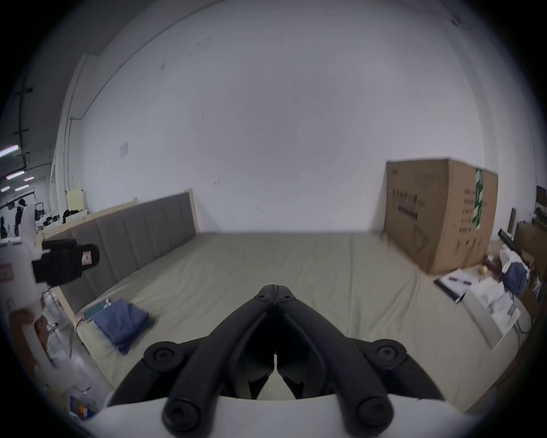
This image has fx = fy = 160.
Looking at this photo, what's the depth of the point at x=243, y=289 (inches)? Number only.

22.7

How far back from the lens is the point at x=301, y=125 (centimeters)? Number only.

96.6

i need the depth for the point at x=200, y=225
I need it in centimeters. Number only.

132.1

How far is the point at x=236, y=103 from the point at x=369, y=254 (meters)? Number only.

1.323

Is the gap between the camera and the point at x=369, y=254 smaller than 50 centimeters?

No.

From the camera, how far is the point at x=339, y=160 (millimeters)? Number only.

987

